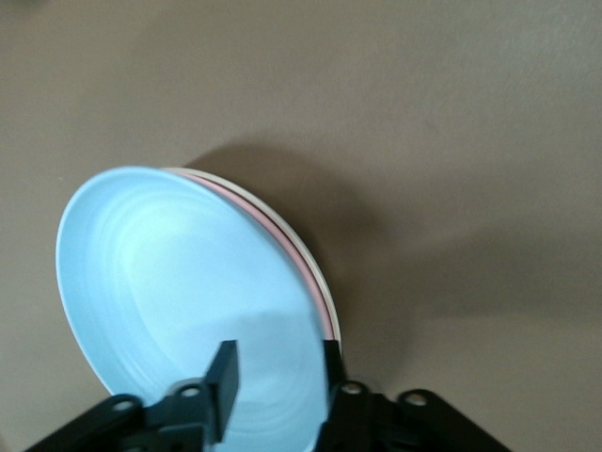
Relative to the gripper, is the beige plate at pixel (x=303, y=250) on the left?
no

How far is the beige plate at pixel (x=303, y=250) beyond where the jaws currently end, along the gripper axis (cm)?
Estimated 3.0 cm.

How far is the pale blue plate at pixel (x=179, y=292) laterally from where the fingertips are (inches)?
2.8 in left, more or less.

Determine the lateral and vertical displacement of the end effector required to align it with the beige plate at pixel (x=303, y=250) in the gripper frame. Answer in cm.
The gripper should go 1.1 cm right and 4.5 cm up.

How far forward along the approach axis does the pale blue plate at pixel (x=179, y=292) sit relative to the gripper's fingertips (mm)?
78 mm.

